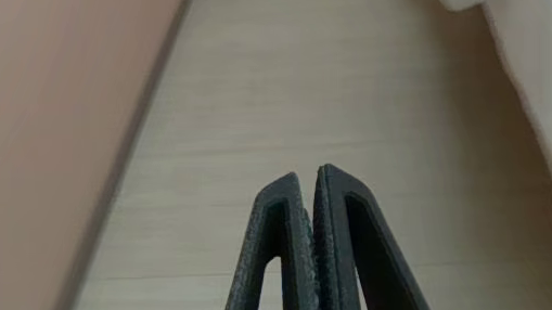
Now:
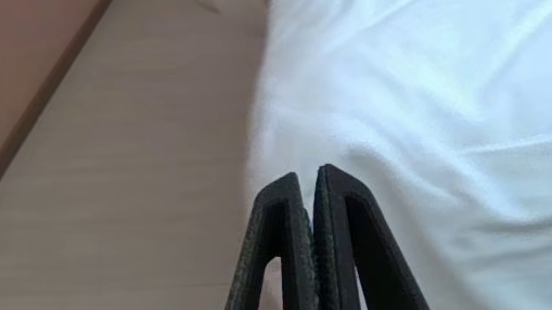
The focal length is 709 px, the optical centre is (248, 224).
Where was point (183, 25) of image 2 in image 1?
[281, 9]
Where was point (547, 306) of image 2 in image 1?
out of view
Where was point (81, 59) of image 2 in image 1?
[182, 42]
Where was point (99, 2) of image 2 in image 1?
out of view
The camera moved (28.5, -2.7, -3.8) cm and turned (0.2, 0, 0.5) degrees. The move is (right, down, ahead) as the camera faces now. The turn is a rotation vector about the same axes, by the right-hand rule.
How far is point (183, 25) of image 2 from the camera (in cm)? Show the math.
Same point in image 1: (281, 9)
Lens distortion: small
With the camera's turn undone = (281, 9) rotated by (-0.2, 0, -0.5) degrees = (279, 11)
Parallax in x = 279 - 183 = 96 px
Pixels from centre = 279 - 248 = 31 px
Depth = (focal length × move right - pixels from centre × move ahead) / parallax = (709 × 28.5 - 31 × (-3.8)) / 96 = (20206.5 - (-117.8)) / 96 = 20324.3 / 96 = 211.7 cm
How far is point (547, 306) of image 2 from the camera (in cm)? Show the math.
Same point in image 1: out of view, so can't triangulate
Depth ≈ 50.0 cm
